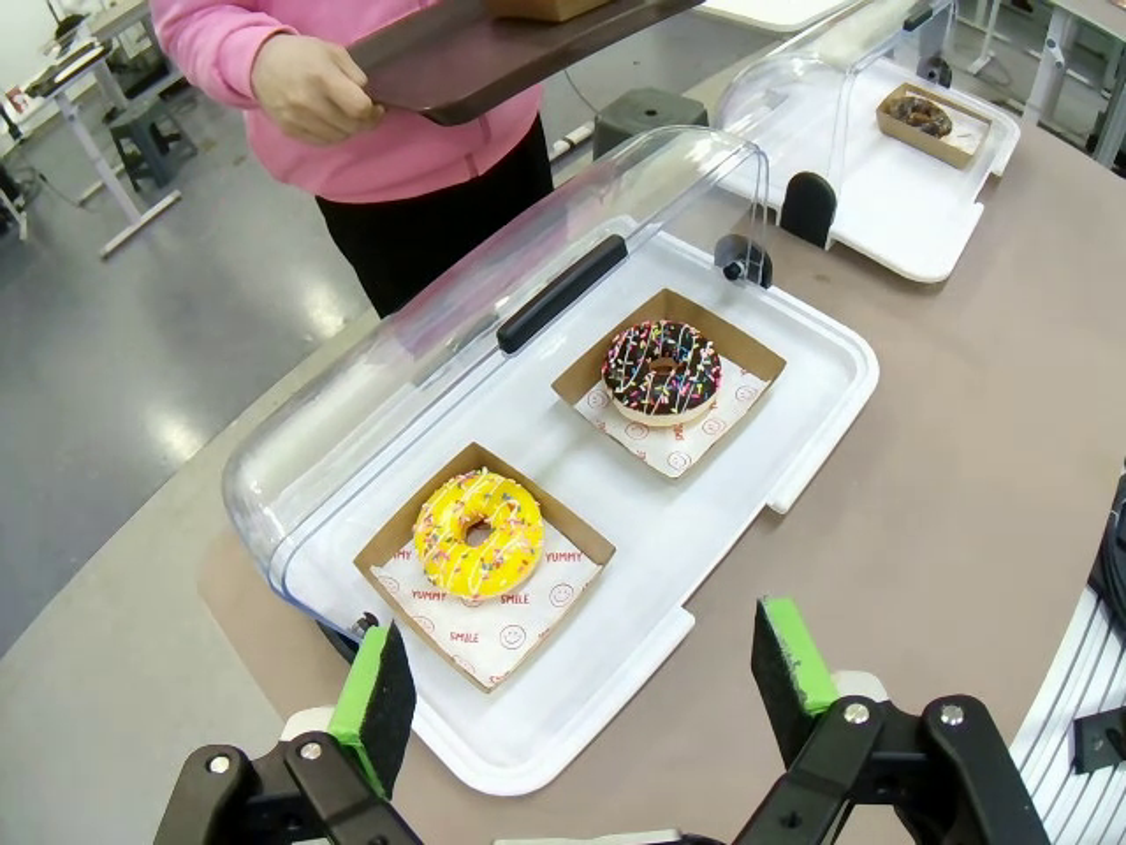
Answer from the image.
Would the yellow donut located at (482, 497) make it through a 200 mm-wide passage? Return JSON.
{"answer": true}
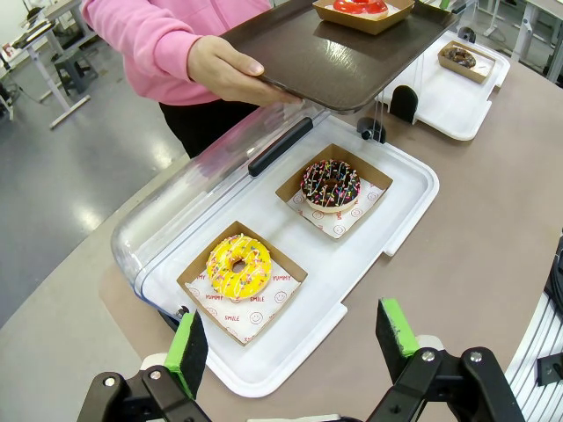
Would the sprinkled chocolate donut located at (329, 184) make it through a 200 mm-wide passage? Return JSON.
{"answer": true}
